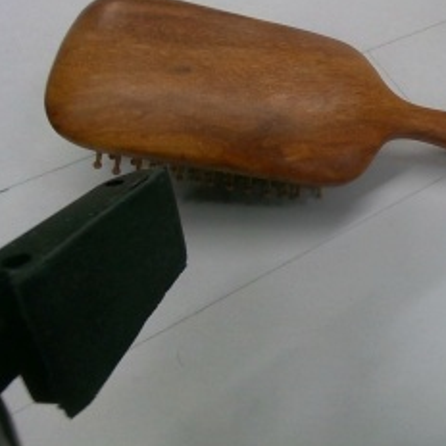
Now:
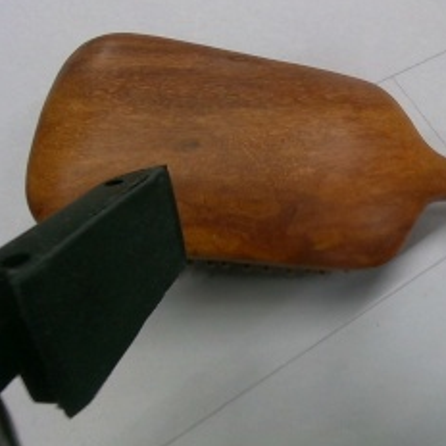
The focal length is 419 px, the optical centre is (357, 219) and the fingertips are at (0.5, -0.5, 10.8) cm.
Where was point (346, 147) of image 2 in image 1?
[317, 81]
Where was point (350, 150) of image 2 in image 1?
[320, 85]
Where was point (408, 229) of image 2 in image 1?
[371, 154]
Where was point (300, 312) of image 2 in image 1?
[277, 234]
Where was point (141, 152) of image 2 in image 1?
[141, 72]
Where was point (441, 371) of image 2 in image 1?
[404, 288]
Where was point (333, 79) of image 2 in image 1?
[308, 35]
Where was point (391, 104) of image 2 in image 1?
[358, 56]
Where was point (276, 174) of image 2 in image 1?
[255, 97]
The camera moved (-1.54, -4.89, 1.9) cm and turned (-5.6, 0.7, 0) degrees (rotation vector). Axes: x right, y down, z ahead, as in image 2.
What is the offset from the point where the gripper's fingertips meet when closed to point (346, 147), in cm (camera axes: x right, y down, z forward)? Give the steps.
Match in image 1: (317, 81)
Lens distortion: small
Corrected for the turn = (317, 81) rotated by (5.6, -0.7, 0) degrees = (310, 34)
Shift in y = 34 - 147 = -113 px
Pixels from centre = 34 - 219 = -185 px
Depth = (focal length * move down - pixels from centre * move ahead) / shift = (419 * (-4.89) - (-185) * 1.9) / (-113) = (-2048.91 - (-351.5)) / (-113) = -1697.41 / (-113) = 15.0 cm
Right of the camera = (x - centre x) * depth / focal length = (346 - 357) * 15.0 / 419 = -0.4 cm
Down from the camera = (y - centre y) * depth / focal length = (147 - 219) * 15.0 / 419 = -2.6 cm
From the fingertips = (right, down, depth) - fingertips = (-0.4, -2.6, 15.0) - (0.5, -0.5, 10.8) = (-0.9, -2.1, 4.2) cm
Would the fingertips close on that exact spot? no
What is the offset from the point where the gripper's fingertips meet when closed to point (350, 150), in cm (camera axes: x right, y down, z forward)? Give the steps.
Match in image 1: (320, 85)
Lens distortion: small
Corrected for the turn = (320, 85) rotated by (5.6, -0.7, 0) degrees = (313, 38)
Shift in y = 38 - 150 = -112 px
Pixels from centre = 38 - 219 = -181 px
Depth = (focal length * move down - pixels from centre * move ahead) / shift = (419 * (-4.89) - (-181) * 1.9) / (-112) = (-2048.91 - (-343.9)) / (-112) = -1705.01 / (-112) = 15.2 cm
Right of the camera = (x - centre x) * depth / focal length = (350 - 357) * 15.2 / 419 = -0.3 cm
Down from the camera = (y - centre y) * depth / focal length = (150 - 219) * 15.2 / 419 = -2.5 cm
From the fingertips = (right, down, depth) - fingertips = (-0.3, -2.5, 15.2) - (0.5, -0.5, 10.8) = (-0.8, -2.0, 4.4) cm
Would the fingertips close on that exact spot? no
